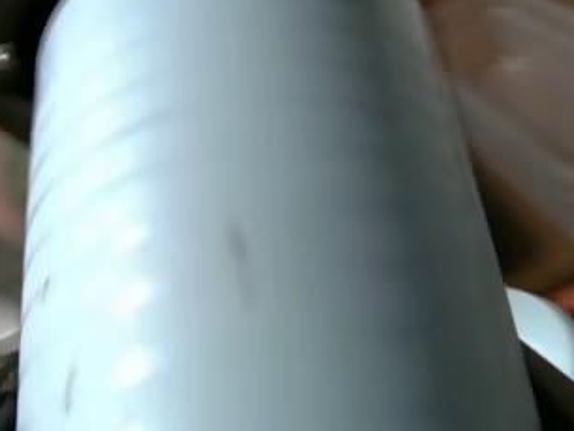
viewer distance to the point at [78, 285] ... 3 inches
point-to-point distance the point at [305, 119]–the point at [458, 279] ... 1 inch
sensor-to-point at [305, 119] distance ... 3 inches
